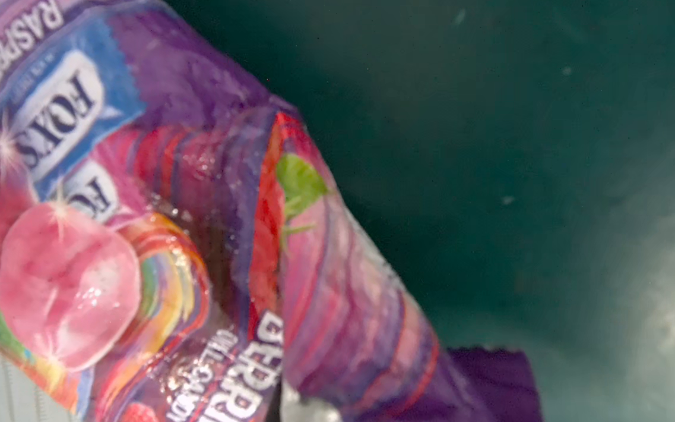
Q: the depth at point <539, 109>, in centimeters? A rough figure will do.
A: 7 cm
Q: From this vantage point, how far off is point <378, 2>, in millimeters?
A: 67 mm
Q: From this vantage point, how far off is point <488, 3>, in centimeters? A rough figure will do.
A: 6 cm
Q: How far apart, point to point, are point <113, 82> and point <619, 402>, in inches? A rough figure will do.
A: 4 in
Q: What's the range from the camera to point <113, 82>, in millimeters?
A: 69 mm
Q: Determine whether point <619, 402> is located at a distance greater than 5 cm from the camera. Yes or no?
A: Yes
